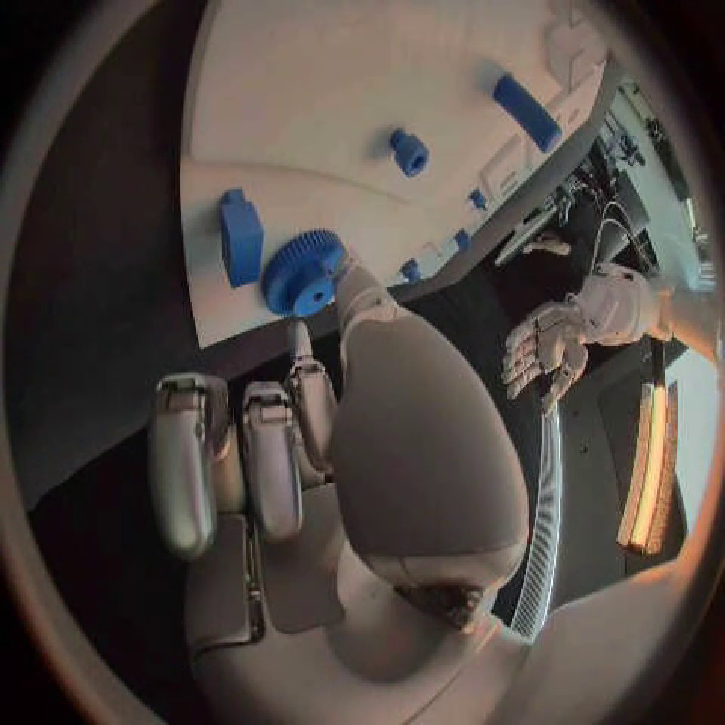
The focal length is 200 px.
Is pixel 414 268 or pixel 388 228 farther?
pixel 414 268

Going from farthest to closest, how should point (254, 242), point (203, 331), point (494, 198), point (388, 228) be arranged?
point (494, 198), point (388, 228), point (203, 331), point (254, 242)

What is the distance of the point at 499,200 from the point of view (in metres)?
0.219

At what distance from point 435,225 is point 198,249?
21.7 cm

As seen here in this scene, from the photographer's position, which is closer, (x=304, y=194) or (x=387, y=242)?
(x=304, y=194)

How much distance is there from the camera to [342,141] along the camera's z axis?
0.202 ft

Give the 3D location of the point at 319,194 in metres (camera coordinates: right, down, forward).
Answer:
(-0.017, -0.064, 0.083)

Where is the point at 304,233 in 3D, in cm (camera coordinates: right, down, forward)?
(-2.9, -5.7, 10.3)

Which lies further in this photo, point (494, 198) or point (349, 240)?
point (494, 198)

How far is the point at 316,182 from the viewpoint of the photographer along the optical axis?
7.7 centimetres

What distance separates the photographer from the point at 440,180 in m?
0.122

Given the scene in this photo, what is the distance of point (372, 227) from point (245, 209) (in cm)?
9.7

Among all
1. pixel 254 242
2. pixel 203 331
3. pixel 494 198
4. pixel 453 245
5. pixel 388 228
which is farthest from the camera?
pixel 453 245

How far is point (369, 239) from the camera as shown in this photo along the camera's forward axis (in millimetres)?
148

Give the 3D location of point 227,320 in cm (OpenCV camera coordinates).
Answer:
(-8.8, -2.3, 12.3)

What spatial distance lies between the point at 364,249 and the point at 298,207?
0.276ft

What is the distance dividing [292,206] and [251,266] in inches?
1.36

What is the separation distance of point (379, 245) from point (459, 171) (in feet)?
0.281

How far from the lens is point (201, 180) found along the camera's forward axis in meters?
0.048

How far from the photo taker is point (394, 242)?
0.590 feet

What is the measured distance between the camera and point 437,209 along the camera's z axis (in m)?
0.163

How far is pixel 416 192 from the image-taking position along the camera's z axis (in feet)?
0.399

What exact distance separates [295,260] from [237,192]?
47mm
